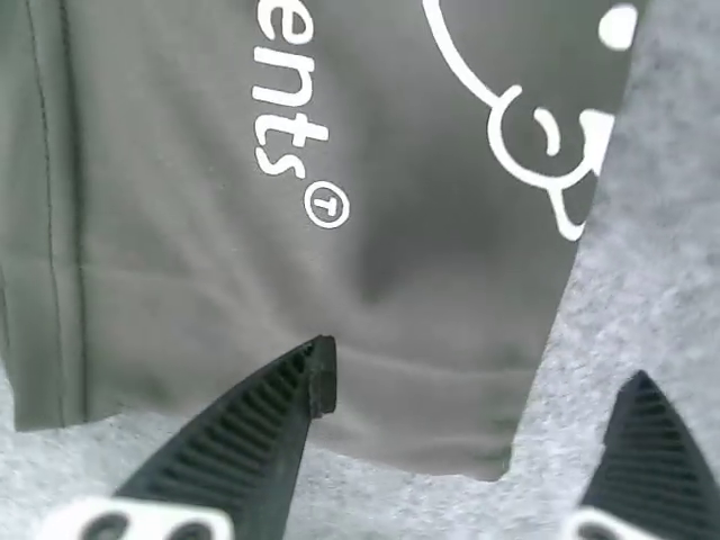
- Give me the direct distance from the point at x=363, y=322 to the point at x=433, y=50. (Unit: metres)
- 0.082 metres
- How much farther into the scene does the point at x=483, y=462 lie than the point at x=363, y=322? (Unit: metres)
- 0.027 metres
- the depth at the point at x=546, y=457? (Unit: metres)
- 0.189 metres
